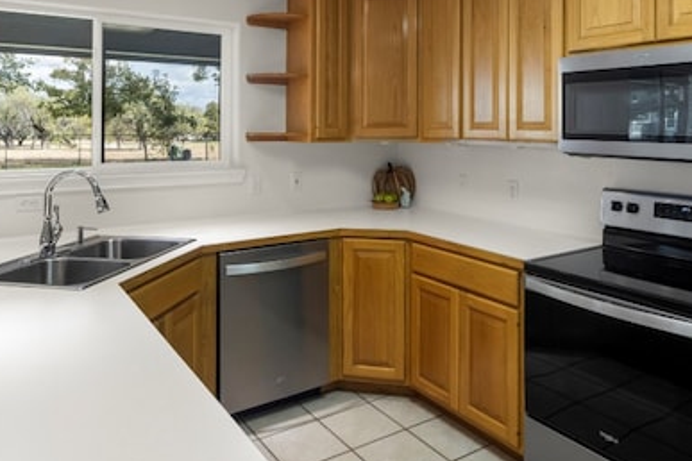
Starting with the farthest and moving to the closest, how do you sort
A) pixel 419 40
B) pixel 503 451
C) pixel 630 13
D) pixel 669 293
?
pixel 419 40 → pixel 503 451 → pixel 630 13 → pixel 669 293

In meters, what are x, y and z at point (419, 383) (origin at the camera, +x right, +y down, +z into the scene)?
(0.37, 0.76, 2.96)

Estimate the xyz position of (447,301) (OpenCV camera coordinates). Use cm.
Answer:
(47, 32, 272)

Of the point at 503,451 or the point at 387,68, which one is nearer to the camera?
the point at 503,451

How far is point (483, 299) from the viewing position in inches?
99.2

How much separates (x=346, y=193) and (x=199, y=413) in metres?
2.73

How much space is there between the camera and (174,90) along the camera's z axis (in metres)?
3.18

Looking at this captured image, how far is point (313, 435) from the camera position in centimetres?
274

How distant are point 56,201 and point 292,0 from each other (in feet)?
5.46

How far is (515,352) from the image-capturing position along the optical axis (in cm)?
239

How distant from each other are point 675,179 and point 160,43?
2.57 metres

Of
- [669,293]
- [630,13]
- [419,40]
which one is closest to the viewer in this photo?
[669,293]

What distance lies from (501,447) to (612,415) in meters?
0.72

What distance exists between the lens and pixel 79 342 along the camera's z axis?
140 centimetres

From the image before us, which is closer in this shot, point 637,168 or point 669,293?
point 669,293

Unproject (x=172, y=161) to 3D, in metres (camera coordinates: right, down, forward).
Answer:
(-0.95, -0.38, 3.19)

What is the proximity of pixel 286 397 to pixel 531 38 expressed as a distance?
2.08 metres

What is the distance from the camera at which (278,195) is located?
3.45 metres

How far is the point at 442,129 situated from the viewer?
10.1ft

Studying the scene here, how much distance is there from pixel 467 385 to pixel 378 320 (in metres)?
0.58

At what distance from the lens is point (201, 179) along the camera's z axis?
10.5 feet

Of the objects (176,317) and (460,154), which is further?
(460,154)

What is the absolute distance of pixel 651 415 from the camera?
1882 mm
